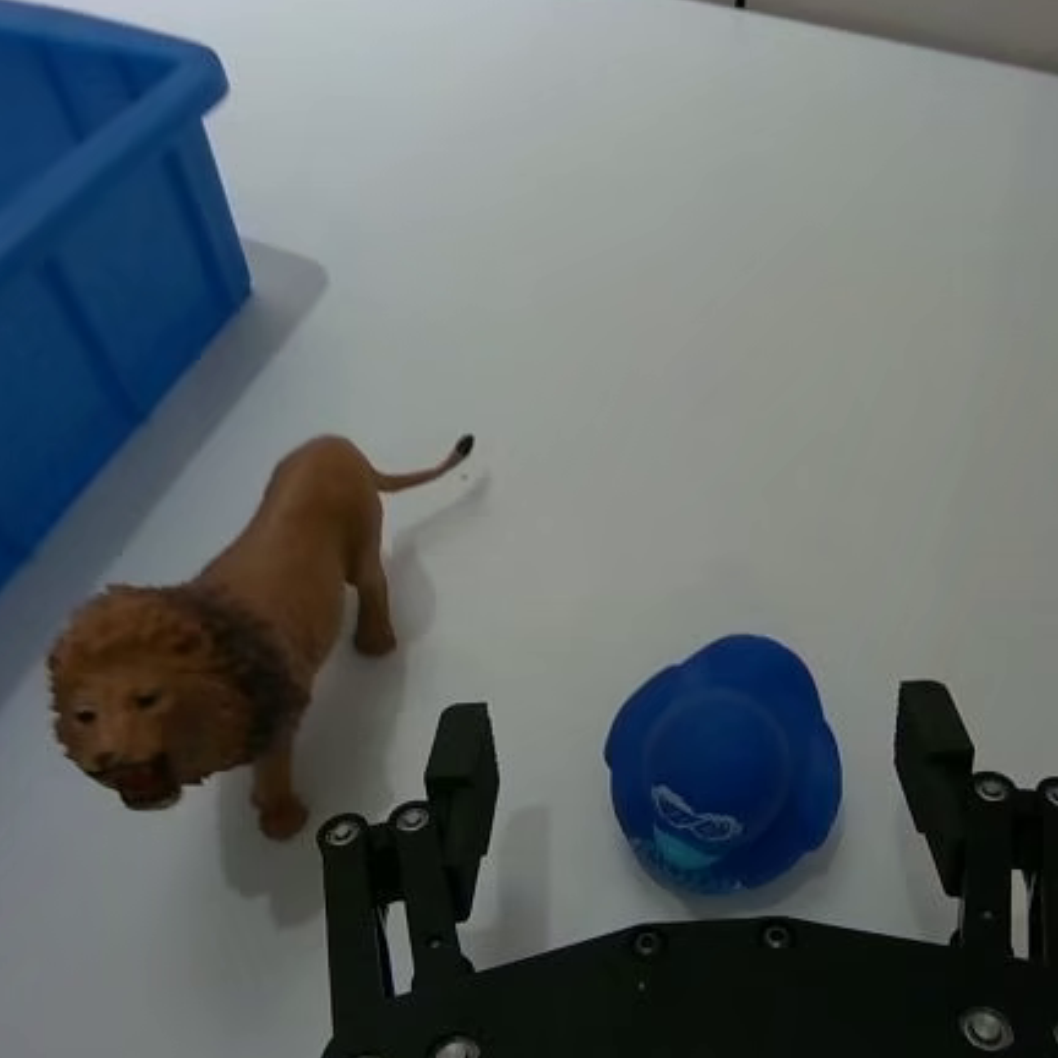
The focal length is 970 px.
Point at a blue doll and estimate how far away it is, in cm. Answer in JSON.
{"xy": [721, 757], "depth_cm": 16.4}
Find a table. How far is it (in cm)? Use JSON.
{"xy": [990, 258], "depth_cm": 32.8}
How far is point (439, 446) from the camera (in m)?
0.259
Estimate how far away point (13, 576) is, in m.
0.224
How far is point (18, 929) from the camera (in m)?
0.178
